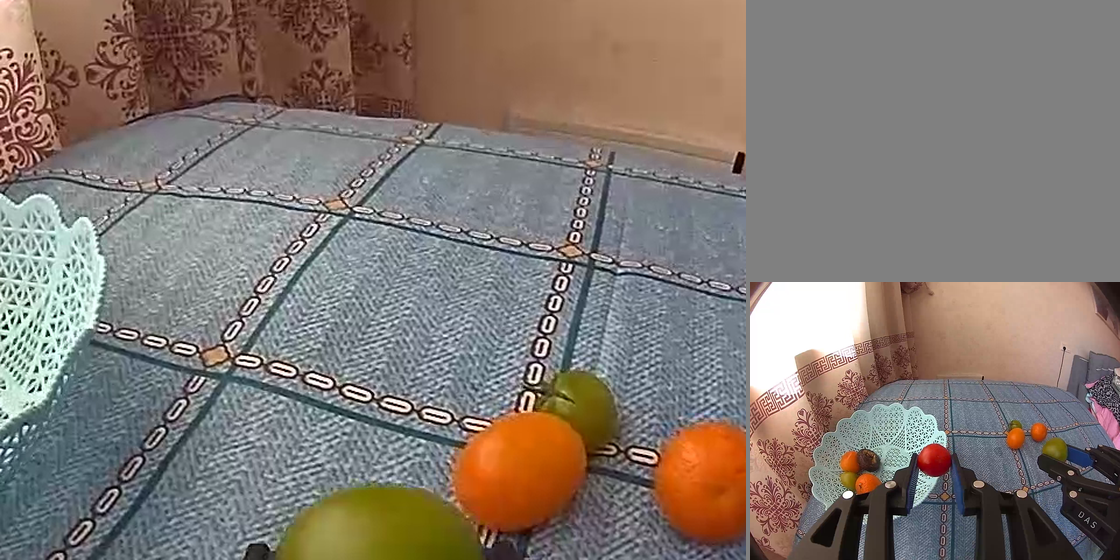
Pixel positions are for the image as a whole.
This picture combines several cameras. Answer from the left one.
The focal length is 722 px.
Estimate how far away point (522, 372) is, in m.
0.28
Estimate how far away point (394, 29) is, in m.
1.10
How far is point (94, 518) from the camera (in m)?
0.23
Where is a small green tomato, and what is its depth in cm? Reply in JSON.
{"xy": [580, 409], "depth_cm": 24.0}
